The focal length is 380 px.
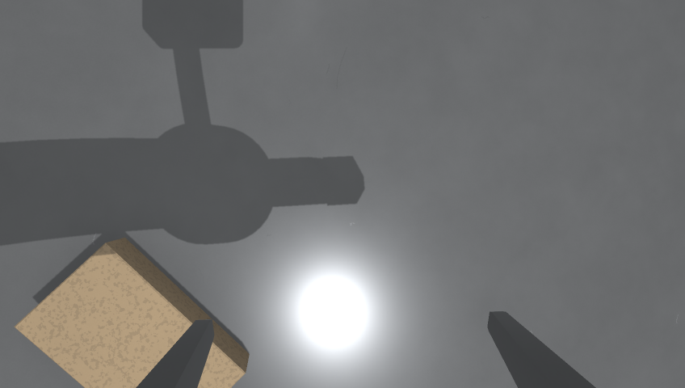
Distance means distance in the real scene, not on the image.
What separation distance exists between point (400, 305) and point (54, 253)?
24.0cm

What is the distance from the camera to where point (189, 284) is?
0.27m

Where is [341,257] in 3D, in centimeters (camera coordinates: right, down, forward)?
(-0.1, 4.7, 28.2)

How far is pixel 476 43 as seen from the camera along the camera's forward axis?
300 mm

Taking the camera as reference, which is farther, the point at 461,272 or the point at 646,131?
the point at 646,131

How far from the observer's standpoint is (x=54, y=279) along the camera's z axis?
0.25m

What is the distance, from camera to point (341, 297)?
0.926ft

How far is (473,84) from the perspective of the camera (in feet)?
0.98

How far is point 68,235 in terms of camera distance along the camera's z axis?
0.25 metres

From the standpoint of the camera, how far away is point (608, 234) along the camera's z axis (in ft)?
1.04

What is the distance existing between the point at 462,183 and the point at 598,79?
0.486 ft

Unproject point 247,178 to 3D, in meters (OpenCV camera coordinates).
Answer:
(-0.067, -0.011, 0.272)

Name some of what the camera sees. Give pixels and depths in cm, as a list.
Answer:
- box (123, 323): 23.0 cm

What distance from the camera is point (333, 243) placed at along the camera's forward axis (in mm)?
281

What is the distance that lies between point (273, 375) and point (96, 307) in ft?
0.41

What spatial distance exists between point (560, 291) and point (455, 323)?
0.09m

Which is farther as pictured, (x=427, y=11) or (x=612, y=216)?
(x=612, y=216)

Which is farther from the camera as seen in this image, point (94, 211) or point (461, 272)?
point (461, 272)
